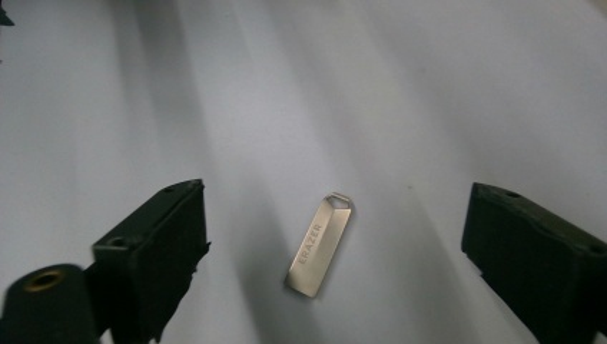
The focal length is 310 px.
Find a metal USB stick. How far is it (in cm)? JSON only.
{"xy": [319, 244], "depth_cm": 11.5}
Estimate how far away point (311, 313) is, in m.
0.107
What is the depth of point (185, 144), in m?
0.141
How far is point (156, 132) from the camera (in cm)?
14.5
